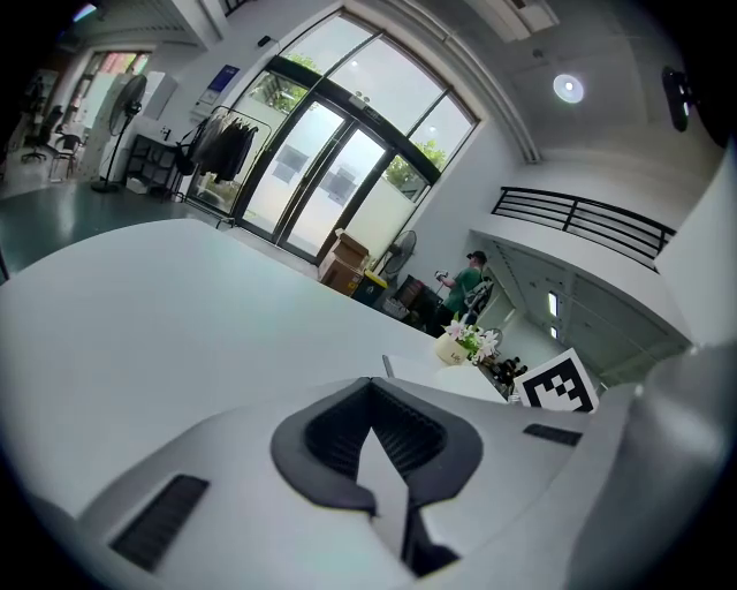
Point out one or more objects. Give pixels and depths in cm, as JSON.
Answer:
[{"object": "cardboard box", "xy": [344, 255], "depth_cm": 255.4}]

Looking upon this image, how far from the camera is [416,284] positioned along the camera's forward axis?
9.054 ft

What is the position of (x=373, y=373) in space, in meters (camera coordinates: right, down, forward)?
(0.008, 0.141, 0.294)

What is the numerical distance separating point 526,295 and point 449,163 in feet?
14.789

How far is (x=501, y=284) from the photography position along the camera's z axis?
430.0cm

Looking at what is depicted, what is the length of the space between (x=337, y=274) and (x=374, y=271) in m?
1.130

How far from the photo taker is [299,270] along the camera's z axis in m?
2.448

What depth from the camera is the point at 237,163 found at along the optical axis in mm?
1524

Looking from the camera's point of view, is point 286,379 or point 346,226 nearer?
point 286,379

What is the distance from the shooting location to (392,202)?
2829 millimetres

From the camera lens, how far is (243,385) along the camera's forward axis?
14.3 cm

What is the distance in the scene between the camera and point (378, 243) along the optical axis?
3105mm

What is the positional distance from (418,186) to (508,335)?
19.617 ft

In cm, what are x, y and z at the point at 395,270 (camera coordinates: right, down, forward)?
(45.5, -42.5, 295.9)

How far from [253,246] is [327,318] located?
96.88 inches

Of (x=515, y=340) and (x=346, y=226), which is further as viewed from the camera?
(x=515, y=340)

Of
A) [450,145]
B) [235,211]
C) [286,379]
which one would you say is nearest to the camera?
[286,379]

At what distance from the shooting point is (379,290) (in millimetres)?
2491
